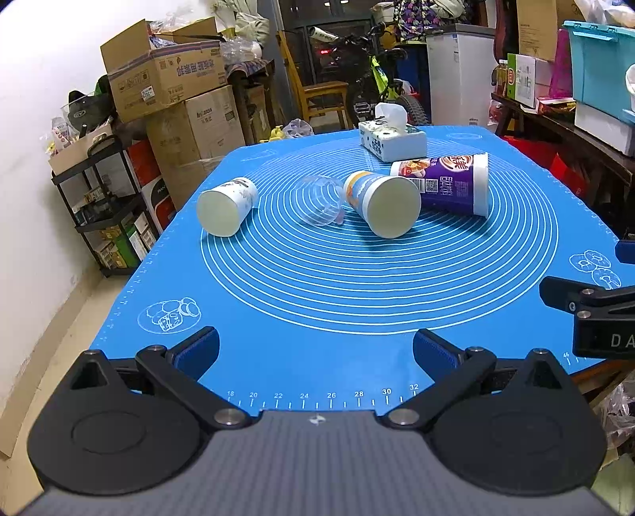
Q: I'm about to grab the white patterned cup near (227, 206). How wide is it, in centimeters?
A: About 6.3 centimeters
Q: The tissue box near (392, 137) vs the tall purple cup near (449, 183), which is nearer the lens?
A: The tall purple cup
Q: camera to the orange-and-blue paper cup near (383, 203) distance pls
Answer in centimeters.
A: About 30.1 centimeters
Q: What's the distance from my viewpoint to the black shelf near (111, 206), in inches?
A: About 36.1 inches
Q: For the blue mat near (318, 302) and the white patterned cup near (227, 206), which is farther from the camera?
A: The white patterned cup
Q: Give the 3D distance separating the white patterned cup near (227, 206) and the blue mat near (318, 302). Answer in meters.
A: About 0.178 meters
